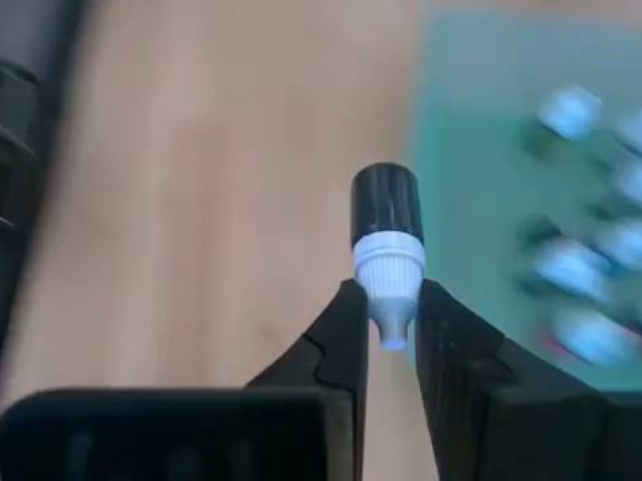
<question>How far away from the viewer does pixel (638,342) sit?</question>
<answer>About 22.3cm</answer>
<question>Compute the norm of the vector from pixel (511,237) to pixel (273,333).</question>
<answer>About 14.4cm</answer>
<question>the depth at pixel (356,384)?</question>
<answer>About 6.3cm</answer>
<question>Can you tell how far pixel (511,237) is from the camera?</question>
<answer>About 24.4cm</answer>
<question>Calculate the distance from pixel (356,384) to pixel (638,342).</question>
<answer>About 23.3cm</answer>
